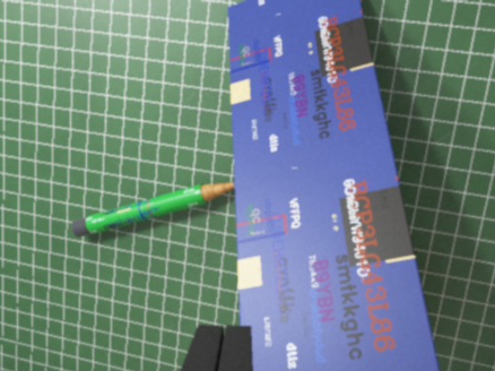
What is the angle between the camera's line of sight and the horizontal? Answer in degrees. around 71°
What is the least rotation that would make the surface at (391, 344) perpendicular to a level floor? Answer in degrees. around 56°
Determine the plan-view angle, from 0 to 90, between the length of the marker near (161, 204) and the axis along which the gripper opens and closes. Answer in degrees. around 18°
